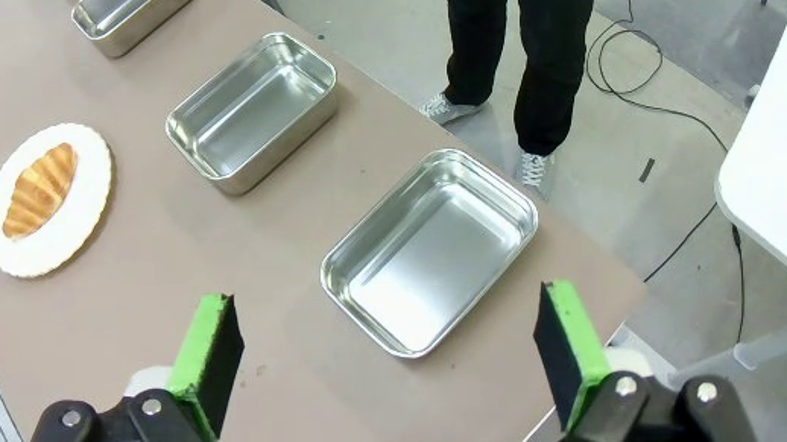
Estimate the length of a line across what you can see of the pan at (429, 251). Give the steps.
Actual size ≈ 18.8 cm
Edges: (359, 324), (500, 177)
Size in the image = √((500 − 359)² + (324 − 177)²) = 204 px
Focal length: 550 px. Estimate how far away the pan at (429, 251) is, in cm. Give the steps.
Distance from the camera = focal length × actual size / size in the image = 550 × 18.8 / 204 = 50.7 cm
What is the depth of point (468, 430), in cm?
43.4
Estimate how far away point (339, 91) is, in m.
0.61
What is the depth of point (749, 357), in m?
0.72
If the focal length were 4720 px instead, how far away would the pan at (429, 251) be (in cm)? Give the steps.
Distance from the camera = focal length × actual size / size in the image = 4720 × 18.8 / 204 = 435.0 cm
